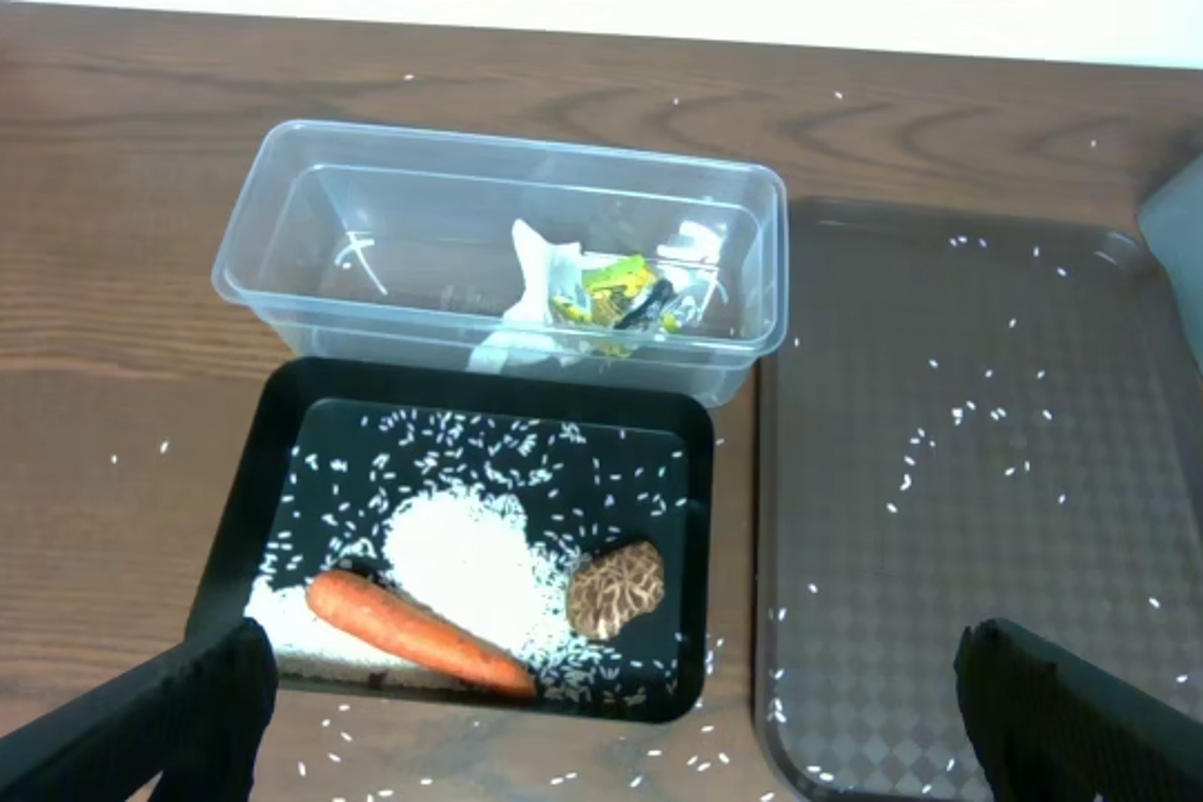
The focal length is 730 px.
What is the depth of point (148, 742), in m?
0.071
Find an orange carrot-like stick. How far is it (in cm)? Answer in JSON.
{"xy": [346, 600], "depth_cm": 39.1}
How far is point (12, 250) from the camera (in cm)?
51.2
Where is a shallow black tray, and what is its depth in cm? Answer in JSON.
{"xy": [317, 382], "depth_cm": 45.4}
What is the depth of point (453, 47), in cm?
61.2
